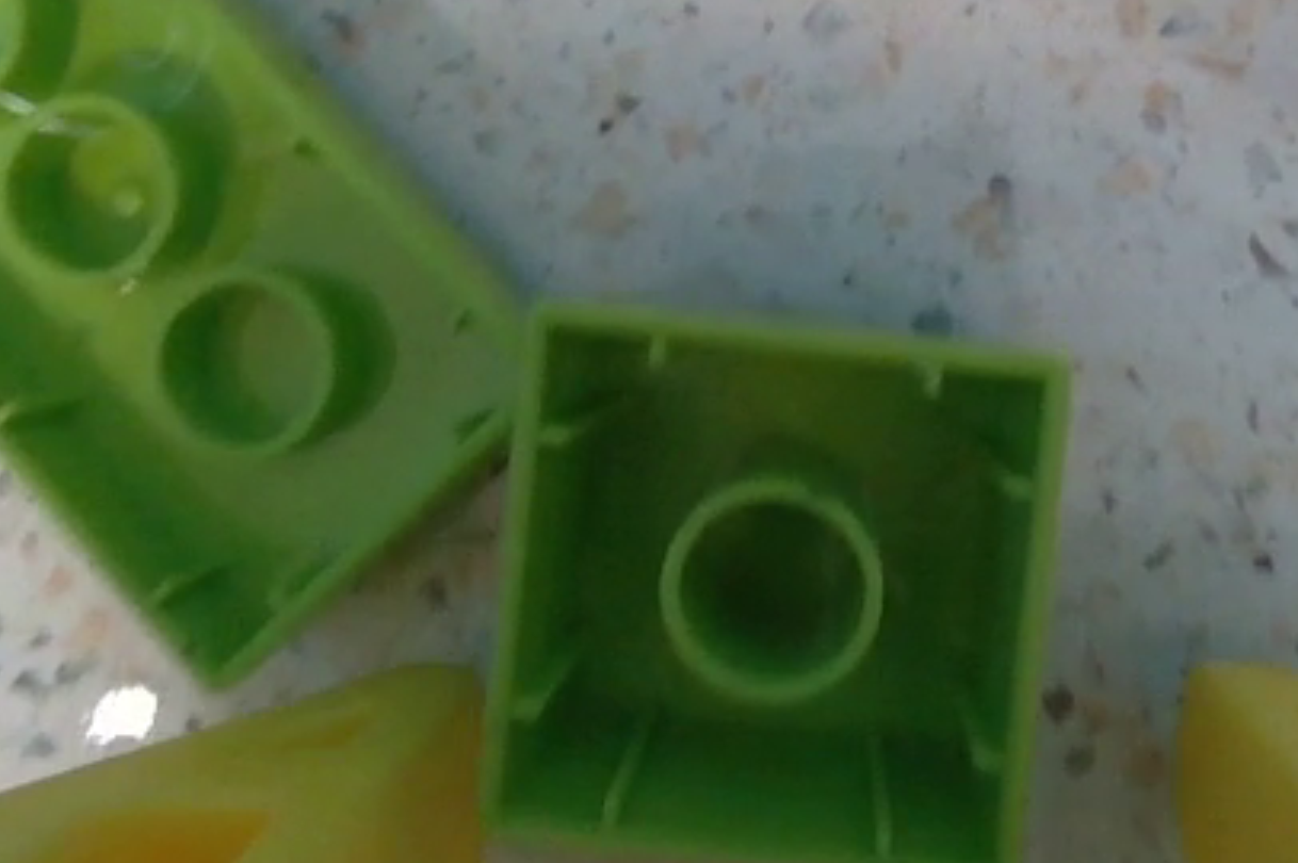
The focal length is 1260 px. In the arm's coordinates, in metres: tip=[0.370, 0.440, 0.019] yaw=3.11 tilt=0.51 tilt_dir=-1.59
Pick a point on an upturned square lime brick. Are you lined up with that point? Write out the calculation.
Upturned square lime brick: pixel (775, 583)
Where the gripper would land: (829, 723)
Gap right in the image ≈ -0.004 m
Gap up in the image ≈ 0.011 m
Image right, in the arm's axes = (cos(yaw), sin(yaw)) = (cos(3.11), sin(3.11)) = (-1.000, 0.032)
Image up, in the arm's axes = (-sin(yaw), cos(yaw)) = (-0.032, -1.000)
Move = gap right * image right + gap up * image up = -0.004 * (-1.000, 0.032) + 0.011 * (-0.032, -1.000) = (0.004, -0.011) m
Goal = tip + move = (0.370, 0.440) + (0.004, -0.011) = (0.374, 0.429) m
Length of the move = sqrt(0.004^2 + (-0.011)^2) = 0.012 m
Lined up (within 0.02 m)? 0.012 < 0.02, so yes
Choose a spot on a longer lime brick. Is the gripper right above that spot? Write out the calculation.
Longer lime brick: pixel (103, 327)
Where the gripper would land: (829, 723)
Gap right in the image ≈ -0.052 m
Gap up in the image ≈ 0.029 m
Image right, in the arm's axes = (cos(yaw), sin(yaw)) = (cos(3.11), sin(3.11)) = (-1.000, 0.032)
Image up, in the arm's axes = (-sin(yaw), cos(yaw)) = (-0.032, -1.000)
Move = gap right * image right + gap up * image up = -0.052 * (-1.000, 0.032) + 0.029 * (-0.032, -1.000) = (0.051, -0.031) m
Goal = tip + move = (0.370, 0.440) + (0.051, -0.031) = (0.421, 0.409) m
Length of the move = sqrt(0.051^2 + (-0.031)^2) = 0.060 m
Lined up (within 0.02 m)? 0.060 >= 0.02, so no
